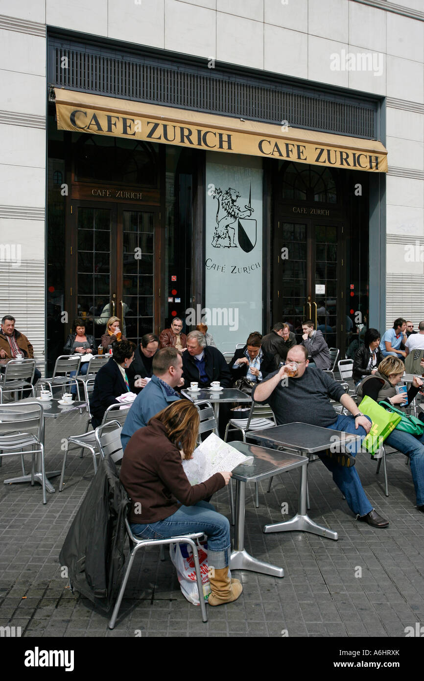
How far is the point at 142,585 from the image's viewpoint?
4109 mm

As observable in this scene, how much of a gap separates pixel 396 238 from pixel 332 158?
104 inches

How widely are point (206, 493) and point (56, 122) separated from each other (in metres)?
9.48

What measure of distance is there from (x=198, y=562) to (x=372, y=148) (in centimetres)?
1209

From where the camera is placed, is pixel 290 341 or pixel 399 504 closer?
pixel 399 504

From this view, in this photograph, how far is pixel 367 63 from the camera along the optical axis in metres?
13.9

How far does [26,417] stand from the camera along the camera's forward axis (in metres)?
5.72

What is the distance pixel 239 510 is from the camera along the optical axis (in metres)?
4.40

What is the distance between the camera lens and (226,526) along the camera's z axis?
381 centimetres

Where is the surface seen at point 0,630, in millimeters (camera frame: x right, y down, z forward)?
(-1233, 1693, 3490)

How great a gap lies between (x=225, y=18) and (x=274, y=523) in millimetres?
10601

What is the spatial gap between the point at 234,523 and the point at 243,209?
922 cm

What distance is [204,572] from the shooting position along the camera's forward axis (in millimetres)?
3877

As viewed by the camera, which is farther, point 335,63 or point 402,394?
point 335,63

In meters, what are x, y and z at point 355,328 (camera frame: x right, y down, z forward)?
(3.58, -0.29, 14.91)

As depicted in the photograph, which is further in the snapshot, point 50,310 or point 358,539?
point 50,310

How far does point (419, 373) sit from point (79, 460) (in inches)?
194

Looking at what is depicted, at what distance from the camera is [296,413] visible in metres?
5.63

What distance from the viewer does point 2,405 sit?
5.66m

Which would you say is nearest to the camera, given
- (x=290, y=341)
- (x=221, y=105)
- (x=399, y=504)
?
(x=399, y=504)

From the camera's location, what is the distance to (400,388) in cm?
627

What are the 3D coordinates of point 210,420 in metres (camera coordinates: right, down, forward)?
(-0.02, 0.74, 5.55)
